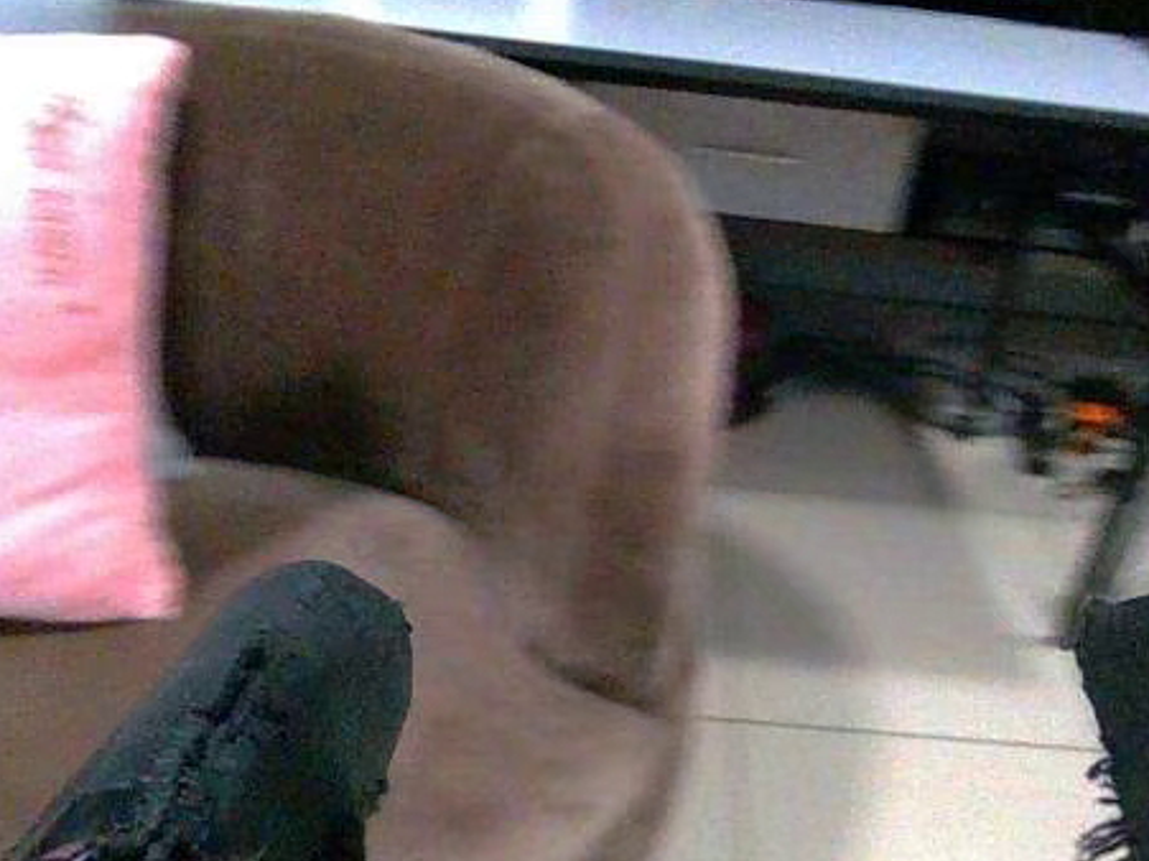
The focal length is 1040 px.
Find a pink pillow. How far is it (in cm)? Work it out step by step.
Position in the image: (8, 159)
Edge pixels: (19, 36), (19, 615)
Span in the image = 615 - 36 = 579 px
Actual span ≈ 35.7 cm
Depth = focal length * actual span / span in the image = 1040 * 35.7 / 579 = 64.1 cm
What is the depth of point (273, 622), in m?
0.079
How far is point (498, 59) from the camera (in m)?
0.900
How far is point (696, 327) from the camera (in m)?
0.695
